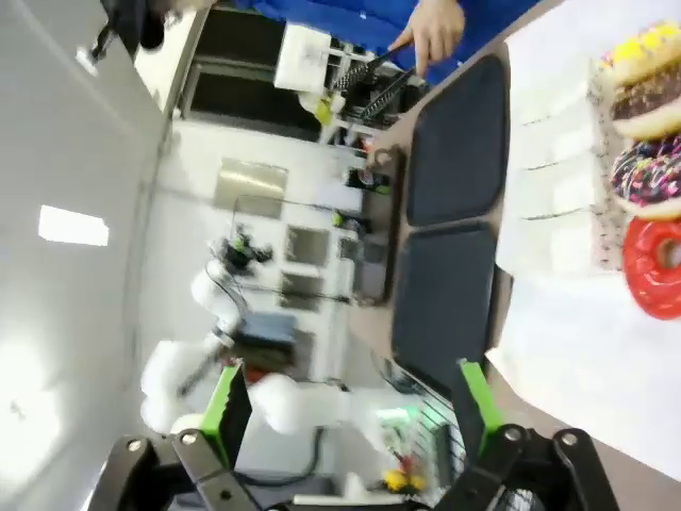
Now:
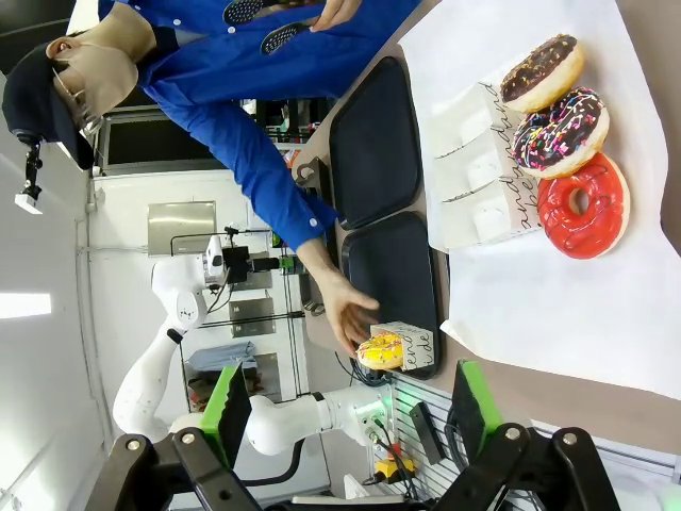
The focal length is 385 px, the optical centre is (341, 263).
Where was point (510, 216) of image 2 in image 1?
[590, 252]
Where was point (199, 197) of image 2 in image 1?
[273, 162]
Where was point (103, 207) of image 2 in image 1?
[177, 150]
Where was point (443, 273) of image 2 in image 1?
[503, 296]
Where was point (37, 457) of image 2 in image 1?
[57, 377]
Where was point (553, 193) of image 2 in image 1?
[645, 237]
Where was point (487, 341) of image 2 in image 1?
[532, 381]
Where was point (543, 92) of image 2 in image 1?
[660, 119]
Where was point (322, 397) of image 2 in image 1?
[348, 390]
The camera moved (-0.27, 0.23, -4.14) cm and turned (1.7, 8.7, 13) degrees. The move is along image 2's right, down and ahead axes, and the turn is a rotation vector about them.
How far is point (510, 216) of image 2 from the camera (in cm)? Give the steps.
In image 1: (590, 252)
Lens distortion: too large to triangulate
Estimated depth ~ 35.3 cm
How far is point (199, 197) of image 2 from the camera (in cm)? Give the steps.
In image 1: (273, 162)
Lens distortion: too large to triangulate
Estimated depth ~ 423.6 cm
